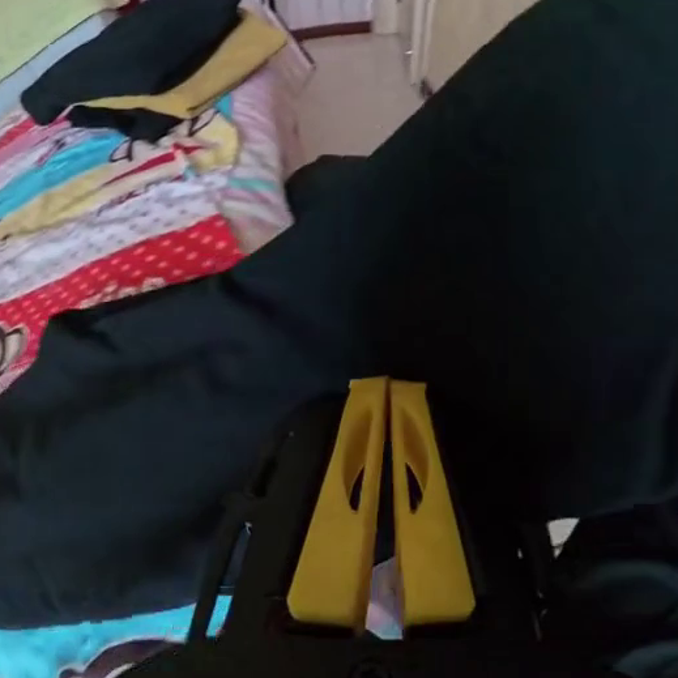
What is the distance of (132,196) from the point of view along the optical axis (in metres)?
0.43

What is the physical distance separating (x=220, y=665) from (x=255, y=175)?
494 mm

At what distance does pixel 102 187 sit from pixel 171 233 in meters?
0.21

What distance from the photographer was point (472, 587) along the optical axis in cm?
5.6

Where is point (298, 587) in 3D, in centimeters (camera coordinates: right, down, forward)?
(-0.9, 4.6, 5.9)

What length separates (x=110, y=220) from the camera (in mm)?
422

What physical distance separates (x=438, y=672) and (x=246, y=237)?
1.329ft

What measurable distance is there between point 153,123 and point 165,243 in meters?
0.28

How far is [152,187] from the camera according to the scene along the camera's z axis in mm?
434

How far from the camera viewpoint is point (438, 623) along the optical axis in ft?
0.17

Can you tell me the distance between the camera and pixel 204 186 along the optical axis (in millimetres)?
422

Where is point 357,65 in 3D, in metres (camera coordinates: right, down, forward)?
(0.059, -1.720, 1.992)

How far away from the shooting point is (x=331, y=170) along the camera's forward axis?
463mm

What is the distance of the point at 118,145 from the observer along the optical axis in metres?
0.53

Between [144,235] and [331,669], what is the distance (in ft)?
1.49

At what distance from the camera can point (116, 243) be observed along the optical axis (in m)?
0.40

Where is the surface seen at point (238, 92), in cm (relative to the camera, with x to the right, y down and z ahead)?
(-17.8, -41.6, 54.4)
